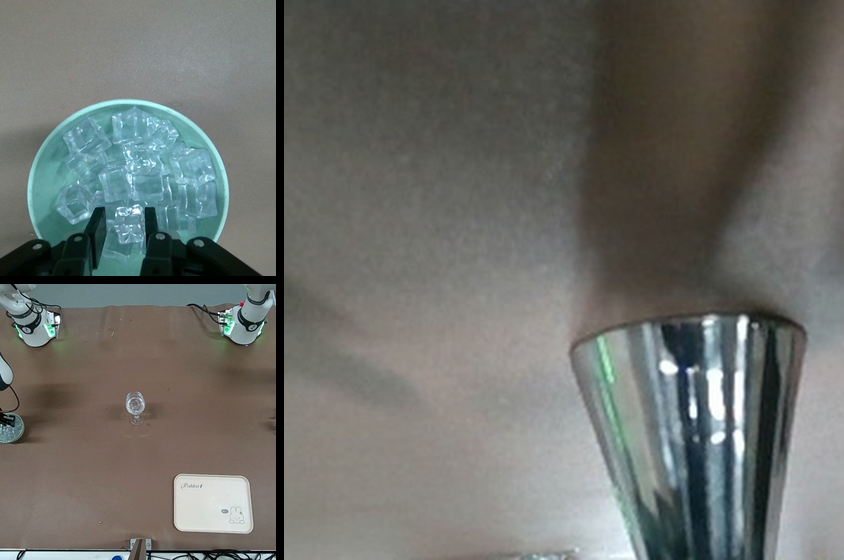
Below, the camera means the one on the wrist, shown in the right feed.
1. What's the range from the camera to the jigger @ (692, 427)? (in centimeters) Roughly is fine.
14 centimetres.
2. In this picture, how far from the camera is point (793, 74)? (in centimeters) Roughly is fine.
8 centimetres.
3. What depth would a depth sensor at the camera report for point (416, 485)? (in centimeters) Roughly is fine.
30 centimetres.
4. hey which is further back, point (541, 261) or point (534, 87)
Point (541, 261).
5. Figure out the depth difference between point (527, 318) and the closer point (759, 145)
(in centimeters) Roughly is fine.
5 centimetres.
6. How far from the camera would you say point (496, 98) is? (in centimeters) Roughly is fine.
8 centimetres.
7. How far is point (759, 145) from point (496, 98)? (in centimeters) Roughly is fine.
3 centimetres.
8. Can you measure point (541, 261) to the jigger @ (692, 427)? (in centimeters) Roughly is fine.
4 centimetres.
